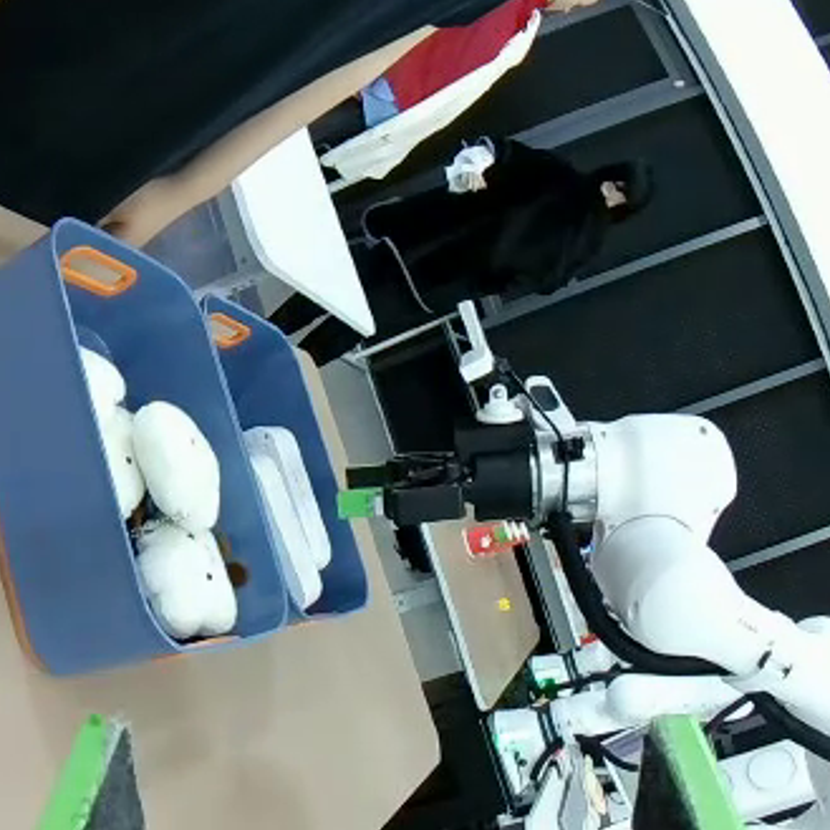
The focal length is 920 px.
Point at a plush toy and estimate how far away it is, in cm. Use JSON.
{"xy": [182, 571], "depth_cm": 62.2}
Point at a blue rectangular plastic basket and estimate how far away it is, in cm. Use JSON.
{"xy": [13, 309], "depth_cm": 51.8}
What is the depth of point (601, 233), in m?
3.147
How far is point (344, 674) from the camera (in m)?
0.973
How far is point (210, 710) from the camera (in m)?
0.684
